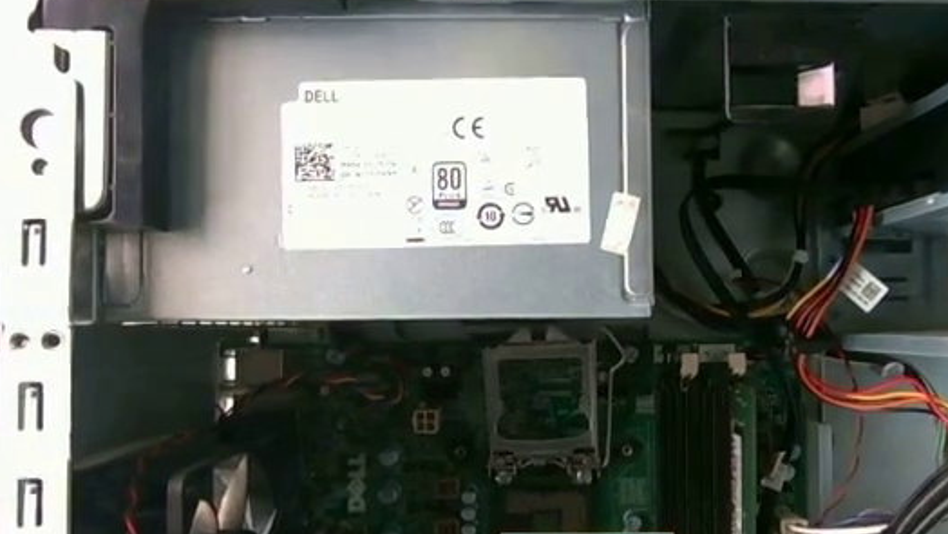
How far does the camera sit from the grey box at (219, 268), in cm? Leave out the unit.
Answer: 18.1
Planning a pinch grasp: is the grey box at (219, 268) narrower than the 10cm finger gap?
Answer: yes
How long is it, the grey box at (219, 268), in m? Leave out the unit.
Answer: 0.122
